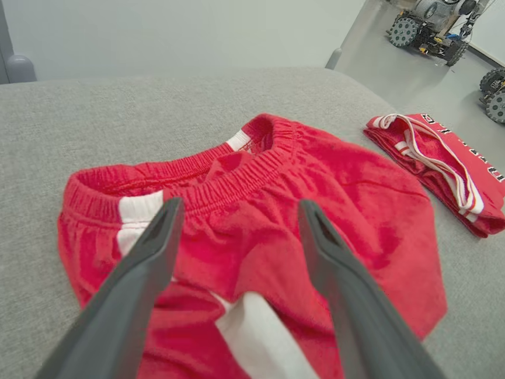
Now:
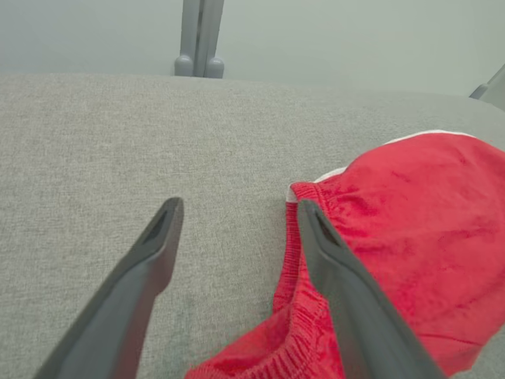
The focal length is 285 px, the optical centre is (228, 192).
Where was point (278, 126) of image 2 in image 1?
[15, 154]
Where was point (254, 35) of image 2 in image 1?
[60, 21]
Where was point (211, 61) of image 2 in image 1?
[11, 59]
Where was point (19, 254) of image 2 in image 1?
out of view
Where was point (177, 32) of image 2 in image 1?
out of view
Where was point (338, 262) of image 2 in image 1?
on the gripper
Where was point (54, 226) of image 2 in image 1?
out of view
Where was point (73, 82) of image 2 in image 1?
out of view
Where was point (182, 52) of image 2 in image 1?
out of view
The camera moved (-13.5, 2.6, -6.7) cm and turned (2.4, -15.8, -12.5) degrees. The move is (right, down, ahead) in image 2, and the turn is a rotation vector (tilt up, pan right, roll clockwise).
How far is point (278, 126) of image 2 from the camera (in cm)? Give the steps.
In image 1: (15, 154)
Lens distortion: small
Without the rotation = (15, 154) rotated by (-2.4, 15.8, 12.5) degrees = (129, 140)
Disparity in x = 129 - 278 = -149 px
Pixels from centre = 129 - 228 = -99 px
Depth = (focal length * move right - pixels from centre * move ahead) / disparity = (285 * (-13.5) - (-99) * (-6.7)) / (-149) = (-3847.5 - 663.3) / (-149) = -4510.8 / (-149) = 30.3 cm
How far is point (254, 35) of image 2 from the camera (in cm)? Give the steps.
In image 1: (60, 21)
Lens distortion: too large to triangulate
Estimated depth ≈ 60.6 cm
